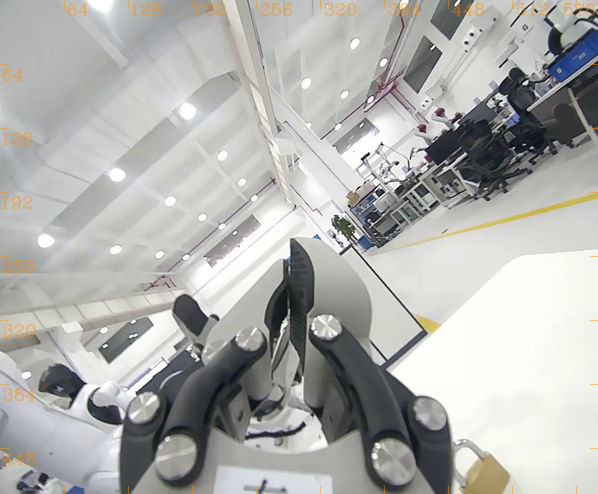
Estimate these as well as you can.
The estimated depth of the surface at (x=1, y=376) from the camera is 1.3 feet.
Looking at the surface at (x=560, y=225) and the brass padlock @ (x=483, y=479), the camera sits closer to the brass padlock @ (x=483, y=479).
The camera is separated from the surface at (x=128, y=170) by 15.3 feet.
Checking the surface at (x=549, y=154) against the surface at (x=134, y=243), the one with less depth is the surface at (x=549, y=154).
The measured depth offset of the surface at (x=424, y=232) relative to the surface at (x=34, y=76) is 8.0 feet.
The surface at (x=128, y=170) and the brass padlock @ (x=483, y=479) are 18.1 feet apart.
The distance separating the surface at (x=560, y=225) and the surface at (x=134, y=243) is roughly 21.5 feet.
